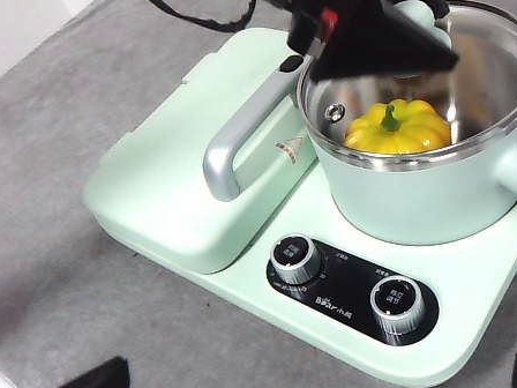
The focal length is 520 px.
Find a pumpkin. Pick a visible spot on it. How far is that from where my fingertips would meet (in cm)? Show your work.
Where the fingertips would meet: at (323, 372), depth ~ 12.3 cm
Pumpkin: at (399, 128), depth ~ 37.0 cm
Forward = object depth - fingertip depth = 37.0 - 12.3 = 24.7 cm
Right of the fingertips ~ 5.6 cm
Down from the fingertips ~ -11.4 cm
Total distance = sqrt(forward**2 + right**2 + down**2) = sqrt(24.7**2 + 5.6**2 + (-11.4)**2) = 27.8 cm
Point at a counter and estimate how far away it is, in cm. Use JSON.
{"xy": [173, 377], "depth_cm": 42.3}
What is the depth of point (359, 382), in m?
0.380
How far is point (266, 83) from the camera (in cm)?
40.7
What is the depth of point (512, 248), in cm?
35.1
